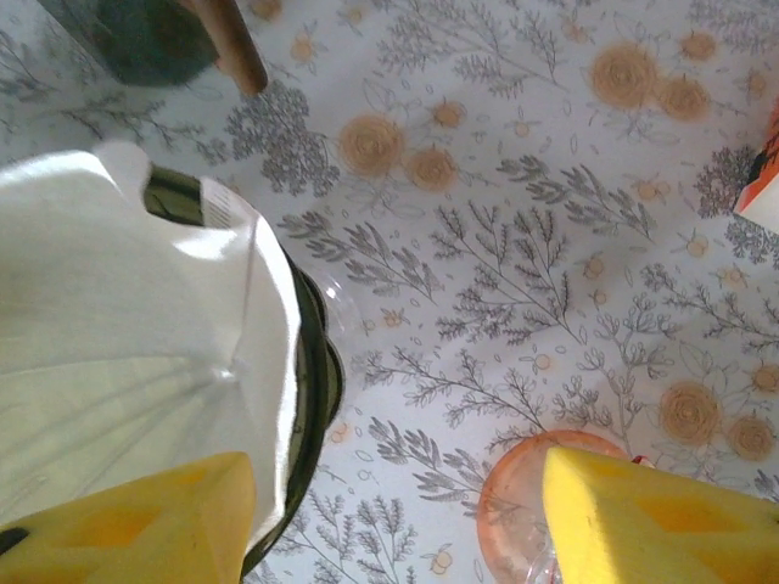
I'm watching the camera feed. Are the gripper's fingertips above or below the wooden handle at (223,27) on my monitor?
Below.

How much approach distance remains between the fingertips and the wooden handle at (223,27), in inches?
7.8 inches.

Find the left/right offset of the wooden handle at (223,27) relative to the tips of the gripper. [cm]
Left: 8.4 centimeters.

